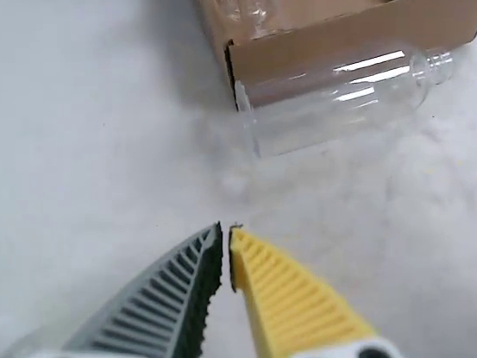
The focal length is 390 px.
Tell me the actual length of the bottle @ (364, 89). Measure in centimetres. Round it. 13
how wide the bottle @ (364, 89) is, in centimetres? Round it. 4
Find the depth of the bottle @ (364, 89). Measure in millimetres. 233
